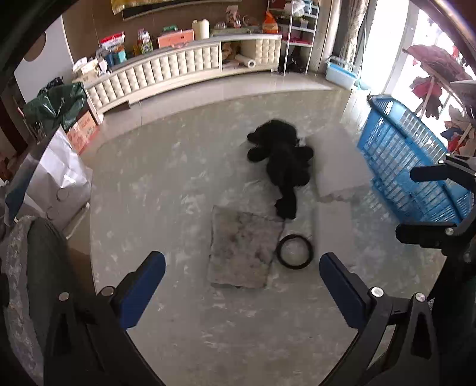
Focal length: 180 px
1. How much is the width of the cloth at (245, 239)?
7.6 centimetres.
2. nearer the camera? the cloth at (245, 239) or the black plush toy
The cloth.
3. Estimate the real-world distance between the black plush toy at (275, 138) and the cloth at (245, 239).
14.8 centimetres.
